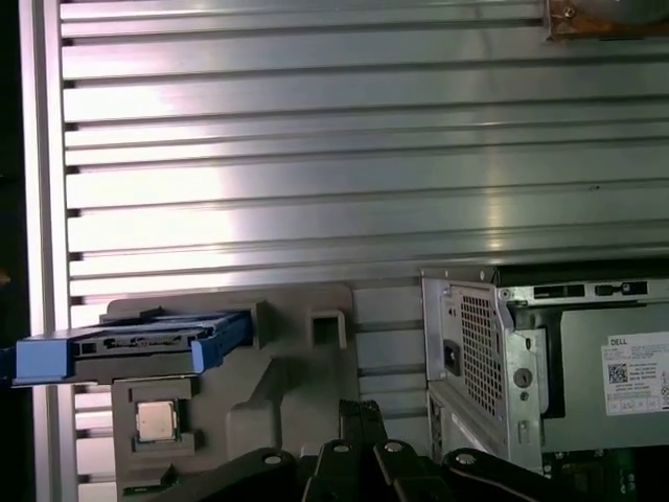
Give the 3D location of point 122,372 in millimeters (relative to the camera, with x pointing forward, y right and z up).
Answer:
(217, -112, -62)

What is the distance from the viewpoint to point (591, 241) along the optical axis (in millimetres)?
383

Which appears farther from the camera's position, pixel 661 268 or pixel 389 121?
pixel 389 121

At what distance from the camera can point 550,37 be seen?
382 mm

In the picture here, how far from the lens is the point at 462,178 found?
382mm

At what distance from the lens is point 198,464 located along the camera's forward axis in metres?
0.359

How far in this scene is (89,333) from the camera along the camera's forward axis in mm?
233

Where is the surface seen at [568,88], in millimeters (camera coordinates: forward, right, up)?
(387, 221, 158)

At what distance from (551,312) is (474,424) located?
0.314 ft

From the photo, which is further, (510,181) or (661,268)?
(510,181)

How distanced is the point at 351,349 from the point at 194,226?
18.0cm

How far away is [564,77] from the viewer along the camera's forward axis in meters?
0.387

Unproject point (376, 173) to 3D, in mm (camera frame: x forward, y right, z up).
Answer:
(380, 39, 76)

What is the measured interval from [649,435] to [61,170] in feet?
1.570

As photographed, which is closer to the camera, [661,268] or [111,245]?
[661,268]

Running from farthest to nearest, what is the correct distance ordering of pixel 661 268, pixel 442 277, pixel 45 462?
pixel 45 462
pixel 442 277
pixel 661 268

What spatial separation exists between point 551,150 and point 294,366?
1.021 ft

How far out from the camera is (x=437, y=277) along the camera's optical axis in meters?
0.326

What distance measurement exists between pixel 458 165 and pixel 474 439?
23.8 cm

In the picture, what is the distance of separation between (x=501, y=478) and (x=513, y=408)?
116mm

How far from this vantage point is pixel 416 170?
38.1 centimetres

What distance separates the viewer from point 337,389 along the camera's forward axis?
368mm

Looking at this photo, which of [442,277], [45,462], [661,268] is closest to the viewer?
[661,268]
